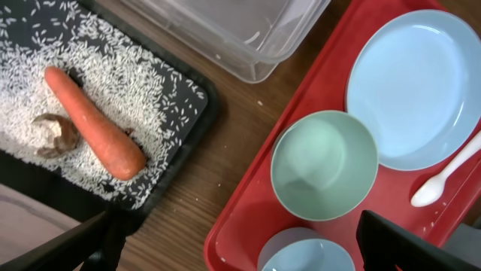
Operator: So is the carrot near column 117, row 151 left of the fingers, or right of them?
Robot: left
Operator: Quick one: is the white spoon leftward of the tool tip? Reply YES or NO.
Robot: NO
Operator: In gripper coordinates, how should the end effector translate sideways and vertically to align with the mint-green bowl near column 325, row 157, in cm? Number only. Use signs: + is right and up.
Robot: [+10.3, -8.2]
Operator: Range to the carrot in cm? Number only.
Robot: 23.2
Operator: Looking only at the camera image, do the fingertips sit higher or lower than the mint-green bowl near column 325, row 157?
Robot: lower
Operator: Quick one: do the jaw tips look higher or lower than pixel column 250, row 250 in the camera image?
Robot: higher
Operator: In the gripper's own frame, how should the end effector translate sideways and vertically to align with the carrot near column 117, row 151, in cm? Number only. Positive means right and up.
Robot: [-11.7, -4.3]
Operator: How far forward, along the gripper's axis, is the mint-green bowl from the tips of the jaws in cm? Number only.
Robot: 18.5
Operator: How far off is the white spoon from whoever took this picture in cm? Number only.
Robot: 32.5
